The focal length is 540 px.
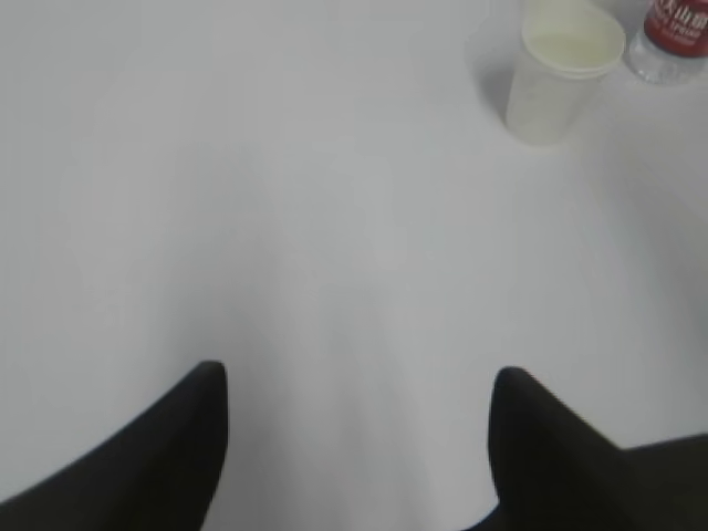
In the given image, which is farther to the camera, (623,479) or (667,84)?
(667,84)

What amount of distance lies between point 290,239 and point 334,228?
0.110ft

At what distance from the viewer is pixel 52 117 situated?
1.523 ft

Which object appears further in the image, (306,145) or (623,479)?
(306,145)

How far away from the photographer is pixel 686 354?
0.347 metres

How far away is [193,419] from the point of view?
3.76 inches

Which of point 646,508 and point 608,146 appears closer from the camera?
point 646,508

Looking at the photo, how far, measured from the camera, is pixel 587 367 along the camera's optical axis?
34.4 centimetres

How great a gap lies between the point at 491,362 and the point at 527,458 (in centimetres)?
25.8

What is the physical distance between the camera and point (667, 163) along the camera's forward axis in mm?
430

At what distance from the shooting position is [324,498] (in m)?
0.309

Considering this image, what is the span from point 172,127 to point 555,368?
13.80 inches

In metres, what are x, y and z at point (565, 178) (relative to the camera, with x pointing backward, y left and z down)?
(-0.422, -0.161, -0.055)

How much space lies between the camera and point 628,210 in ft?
1.332

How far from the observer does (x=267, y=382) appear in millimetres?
344

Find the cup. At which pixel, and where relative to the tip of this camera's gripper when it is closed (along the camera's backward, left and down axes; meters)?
[562,69], offset (-0.256, -0.138, -0.157)

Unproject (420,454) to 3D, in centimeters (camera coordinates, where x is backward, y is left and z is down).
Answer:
(-32.0, -3.7, 12.0)

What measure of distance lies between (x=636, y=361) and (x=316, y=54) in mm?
364
